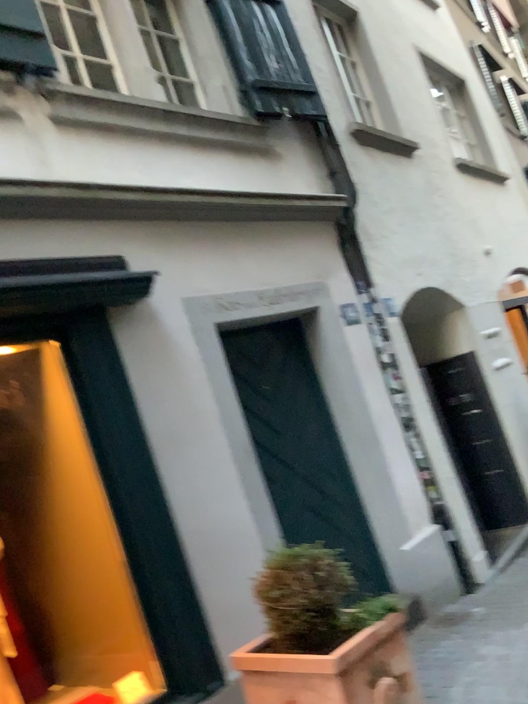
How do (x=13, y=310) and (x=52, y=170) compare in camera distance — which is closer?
(x=13, y=310)

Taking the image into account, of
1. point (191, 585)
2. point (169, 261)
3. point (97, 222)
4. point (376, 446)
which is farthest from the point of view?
point (376, 446)

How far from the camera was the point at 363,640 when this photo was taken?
2792 mm

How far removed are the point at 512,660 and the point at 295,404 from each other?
196 centimetres

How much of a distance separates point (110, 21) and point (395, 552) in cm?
387

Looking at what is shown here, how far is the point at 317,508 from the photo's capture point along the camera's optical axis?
4.55 m

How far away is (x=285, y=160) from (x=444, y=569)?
3073mm

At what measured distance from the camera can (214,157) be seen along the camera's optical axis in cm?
442

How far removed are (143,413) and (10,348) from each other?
2.34 feet

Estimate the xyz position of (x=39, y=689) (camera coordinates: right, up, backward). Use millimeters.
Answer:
(-1128, -1694, -3446)

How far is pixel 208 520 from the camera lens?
3539 mm

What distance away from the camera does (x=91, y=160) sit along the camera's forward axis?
3636mm

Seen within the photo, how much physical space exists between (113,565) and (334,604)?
1336 millimetres

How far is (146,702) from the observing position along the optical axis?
3.18 meters

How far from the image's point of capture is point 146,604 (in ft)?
10.3

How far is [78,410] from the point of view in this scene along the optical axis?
325cm

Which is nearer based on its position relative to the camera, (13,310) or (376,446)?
(13,310)

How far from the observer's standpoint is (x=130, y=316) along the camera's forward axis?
11.5 feet

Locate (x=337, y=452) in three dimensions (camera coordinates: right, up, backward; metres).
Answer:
(0.51, -0.69, -4.78)

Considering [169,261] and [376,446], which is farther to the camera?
[376,446]

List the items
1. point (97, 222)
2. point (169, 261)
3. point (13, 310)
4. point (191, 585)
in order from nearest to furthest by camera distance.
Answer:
point (13, 310) < point (191, 585) < point (97, 222) < point (169, 261)

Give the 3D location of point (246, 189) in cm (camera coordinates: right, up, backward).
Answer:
(-11, 103, -446)

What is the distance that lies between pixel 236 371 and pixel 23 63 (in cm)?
209
